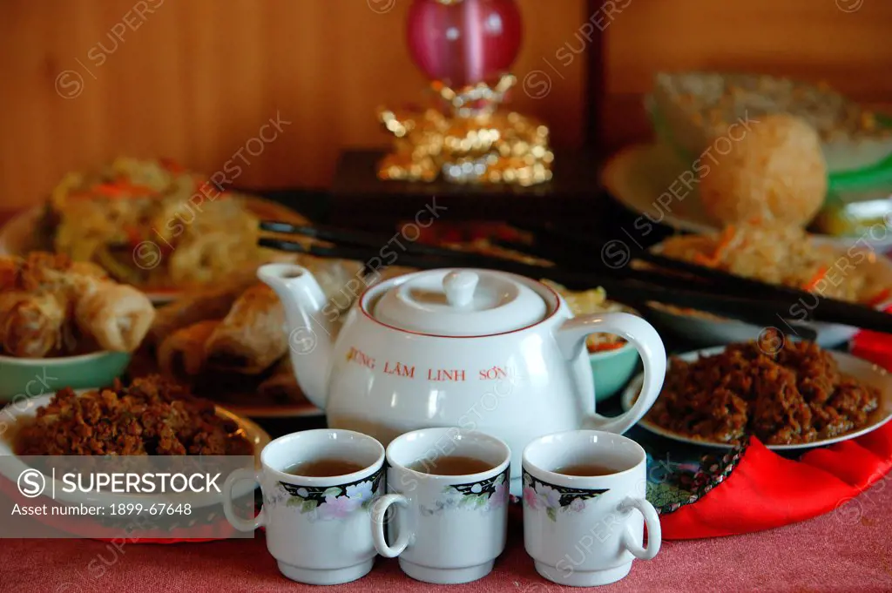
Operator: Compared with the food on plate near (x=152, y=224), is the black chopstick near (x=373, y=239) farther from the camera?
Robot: no
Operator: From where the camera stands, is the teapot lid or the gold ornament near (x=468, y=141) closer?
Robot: the teapot lid
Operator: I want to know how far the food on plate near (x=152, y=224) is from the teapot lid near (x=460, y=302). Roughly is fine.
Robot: 36 cm
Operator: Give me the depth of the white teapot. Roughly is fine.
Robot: 74 cm
